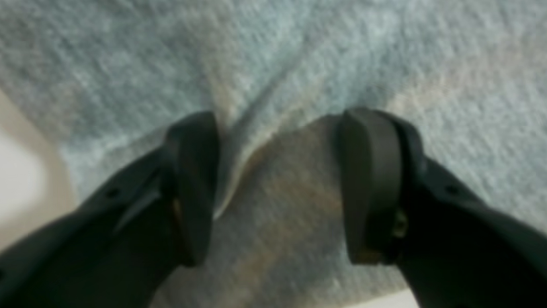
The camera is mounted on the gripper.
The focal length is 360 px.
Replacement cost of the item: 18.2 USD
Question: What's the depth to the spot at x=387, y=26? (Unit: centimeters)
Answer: ~11.4 cm

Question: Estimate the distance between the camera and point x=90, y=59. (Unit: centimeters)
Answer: ~11.2 cm

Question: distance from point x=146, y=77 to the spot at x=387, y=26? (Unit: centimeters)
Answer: ~7.9 cm

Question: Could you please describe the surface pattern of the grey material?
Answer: Mottled, heathered grey

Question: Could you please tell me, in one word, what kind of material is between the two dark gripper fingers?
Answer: Fabric

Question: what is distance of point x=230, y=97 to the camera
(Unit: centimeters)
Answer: ~11.4 cm

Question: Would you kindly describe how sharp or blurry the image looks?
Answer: Soft and somewhat blurry

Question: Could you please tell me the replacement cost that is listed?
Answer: 18.2 USD

